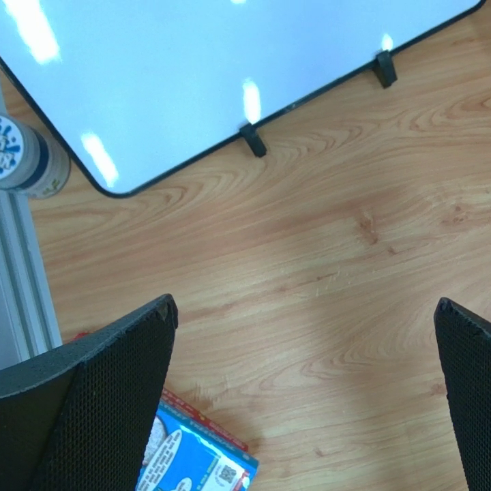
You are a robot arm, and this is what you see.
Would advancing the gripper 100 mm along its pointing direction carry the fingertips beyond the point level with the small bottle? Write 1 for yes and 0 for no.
0

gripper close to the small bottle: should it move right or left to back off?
right

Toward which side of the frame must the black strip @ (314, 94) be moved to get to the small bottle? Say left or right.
left

